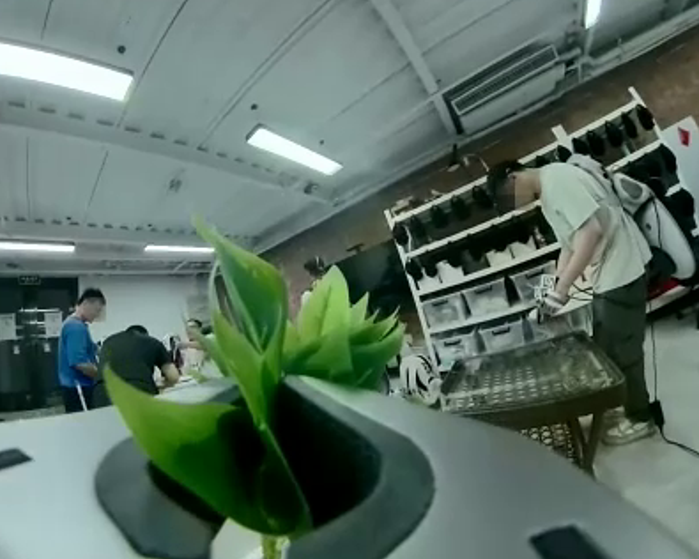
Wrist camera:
[request] is the camera less than 10 m away from point (x=296, y=264)
[reply] yes
[request] What's the camera depth reading for point (x=46, y=283)? No need to be exact.
[reply] ~2.7 m
[request] Find the distance between point (x=322, y=128) and the camera. No need to be exact.
[reply] ~2.6 m
[request] Does the camera see point (x=464, y=147) at a greater distance than point (x=149, y=153)?
[reply] yes
[request] Point (x=149, y=153) from point (x=464, y=147), distance? No need to be exact.
[reply] ~3.5 m
[request] the depth at point (x=183, y=133)? No need to be exact.
[reply] ~1.9 m
[request] How far are point (x=409, y=176) and point (x=322, y=128) from each other? No need to be exact.
[reply] ~1.5 m
